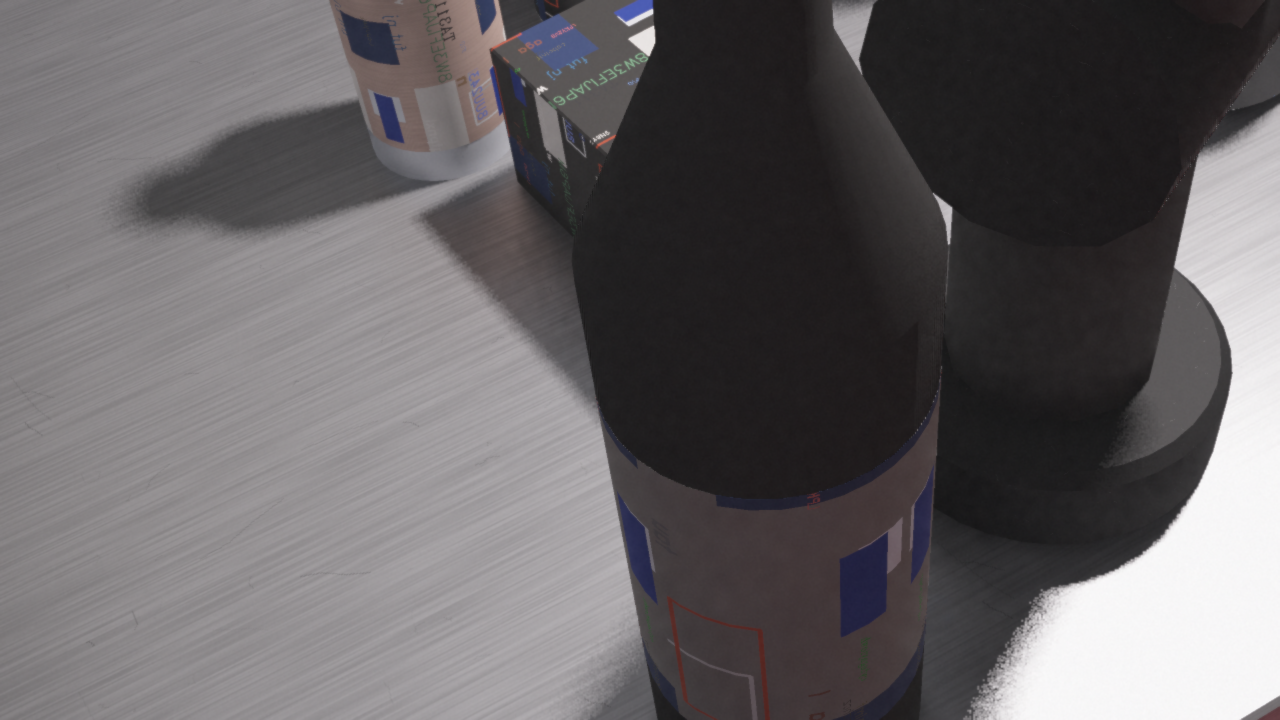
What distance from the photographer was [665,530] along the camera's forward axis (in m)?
0.35

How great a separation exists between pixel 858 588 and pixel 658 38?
14.2 cm

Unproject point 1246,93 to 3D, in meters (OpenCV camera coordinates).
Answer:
(0.223, -0.098, 0.597)

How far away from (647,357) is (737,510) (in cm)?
4.5

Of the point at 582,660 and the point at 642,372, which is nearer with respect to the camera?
the point at 642,372

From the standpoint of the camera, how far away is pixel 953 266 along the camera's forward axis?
47.4cm

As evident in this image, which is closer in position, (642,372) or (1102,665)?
(642,372)

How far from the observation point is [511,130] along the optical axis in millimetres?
599

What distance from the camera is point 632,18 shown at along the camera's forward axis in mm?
577

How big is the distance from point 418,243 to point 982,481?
0.24 metres

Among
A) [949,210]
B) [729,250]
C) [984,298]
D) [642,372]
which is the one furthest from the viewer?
[949,210]

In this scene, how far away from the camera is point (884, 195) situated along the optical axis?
301 mm

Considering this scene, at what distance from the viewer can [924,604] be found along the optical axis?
409 mm

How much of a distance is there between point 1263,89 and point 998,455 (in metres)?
0.22

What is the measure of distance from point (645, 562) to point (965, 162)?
0.13 meters

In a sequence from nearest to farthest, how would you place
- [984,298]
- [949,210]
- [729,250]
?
[729,250], [984,298], [949,210]

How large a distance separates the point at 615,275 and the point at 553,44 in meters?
0.28

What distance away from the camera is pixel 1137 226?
385 mm

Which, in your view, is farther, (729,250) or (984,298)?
(984,298)

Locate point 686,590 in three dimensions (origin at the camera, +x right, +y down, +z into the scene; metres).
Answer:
(0.011, 0.052, 0.370)

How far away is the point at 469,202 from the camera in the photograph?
24.39 inches

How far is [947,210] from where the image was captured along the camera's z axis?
0.59 meters

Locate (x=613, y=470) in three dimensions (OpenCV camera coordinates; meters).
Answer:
(-0.006, 0.025, 0.364)
